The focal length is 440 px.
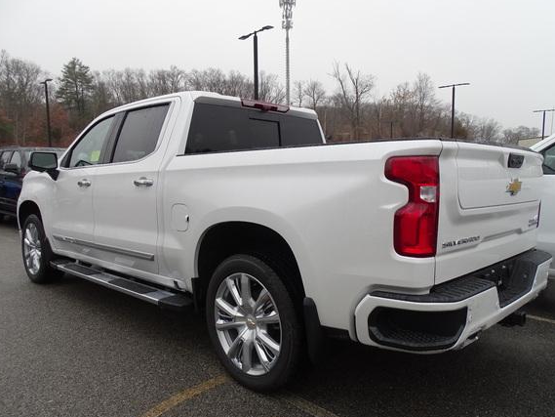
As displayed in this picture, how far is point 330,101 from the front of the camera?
5654 centimetres

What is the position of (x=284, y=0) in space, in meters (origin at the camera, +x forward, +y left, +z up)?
(33.56, -0.53, 15.85)

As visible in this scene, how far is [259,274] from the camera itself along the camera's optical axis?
263cm

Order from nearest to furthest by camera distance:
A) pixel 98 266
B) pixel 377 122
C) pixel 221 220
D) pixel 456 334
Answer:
pixel 456 334 < pixel 221 220 < pixel 98 266 < pixel 377 122

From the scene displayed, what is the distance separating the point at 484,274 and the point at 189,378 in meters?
2.02

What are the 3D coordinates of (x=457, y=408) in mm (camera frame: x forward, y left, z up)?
(2568, -1072, -1187)

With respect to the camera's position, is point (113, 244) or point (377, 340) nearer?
point (377, 340)

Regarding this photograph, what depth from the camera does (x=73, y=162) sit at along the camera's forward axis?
467cm

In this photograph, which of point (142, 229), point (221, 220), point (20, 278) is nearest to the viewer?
point (221, 220)

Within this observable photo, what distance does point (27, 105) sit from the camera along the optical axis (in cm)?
6418

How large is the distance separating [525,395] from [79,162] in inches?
172

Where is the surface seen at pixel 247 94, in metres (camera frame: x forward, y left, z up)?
(52.79, 3.62, 13.70)

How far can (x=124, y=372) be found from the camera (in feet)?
10.2

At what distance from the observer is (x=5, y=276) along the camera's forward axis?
590cm

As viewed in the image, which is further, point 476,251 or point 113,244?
point 113,244

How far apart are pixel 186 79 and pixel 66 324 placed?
61.6 m

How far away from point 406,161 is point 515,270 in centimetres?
138

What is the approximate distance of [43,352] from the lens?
11.4 ft

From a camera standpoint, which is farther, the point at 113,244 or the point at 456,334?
the point at 113,244

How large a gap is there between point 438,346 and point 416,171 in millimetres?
826

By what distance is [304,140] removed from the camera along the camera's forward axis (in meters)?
4.37

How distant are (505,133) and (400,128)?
36978mm

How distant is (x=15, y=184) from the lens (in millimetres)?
9930
